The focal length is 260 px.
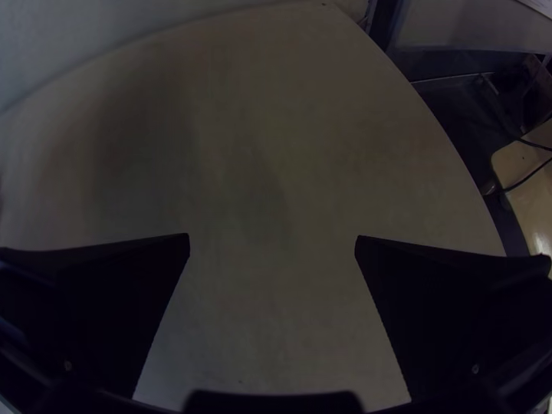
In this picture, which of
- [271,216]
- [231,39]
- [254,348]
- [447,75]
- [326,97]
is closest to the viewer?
[254,348]

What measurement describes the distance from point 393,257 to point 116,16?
1.524ft

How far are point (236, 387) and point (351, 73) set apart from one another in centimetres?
34.6

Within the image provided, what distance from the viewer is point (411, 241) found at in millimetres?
212

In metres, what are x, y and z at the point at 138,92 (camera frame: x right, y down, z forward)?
(-0.171, -0.137, 0.271)

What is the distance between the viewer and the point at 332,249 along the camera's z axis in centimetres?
21.2

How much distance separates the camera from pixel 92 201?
223mm

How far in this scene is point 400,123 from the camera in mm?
255

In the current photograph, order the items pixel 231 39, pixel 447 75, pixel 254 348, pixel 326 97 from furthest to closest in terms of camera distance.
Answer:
pixel 447 75 → pixel 231 39 → pixel 326 97 → pixel 254 348

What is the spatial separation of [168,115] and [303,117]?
14.7 cm

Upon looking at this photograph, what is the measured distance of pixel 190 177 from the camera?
0.233 metres

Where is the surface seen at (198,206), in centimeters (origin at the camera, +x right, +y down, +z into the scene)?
(-6.8, 0.1, 22.3)

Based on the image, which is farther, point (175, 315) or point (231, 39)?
point (231, 39)

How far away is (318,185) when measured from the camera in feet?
0.756

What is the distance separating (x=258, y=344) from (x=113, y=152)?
0.236m

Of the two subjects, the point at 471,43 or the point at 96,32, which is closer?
the point at 96,32

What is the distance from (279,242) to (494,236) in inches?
9.06

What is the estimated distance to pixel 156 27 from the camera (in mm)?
324

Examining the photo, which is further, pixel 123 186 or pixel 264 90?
pixel 264 90

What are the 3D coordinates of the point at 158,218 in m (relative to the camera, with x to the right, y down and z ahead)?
(-0.104, 0.012, 0.219)

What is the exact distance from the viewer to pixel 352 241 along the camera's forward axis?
213 mm

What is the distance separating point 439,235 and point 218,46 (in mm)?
346

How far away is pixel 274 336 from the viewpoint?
0.617ft
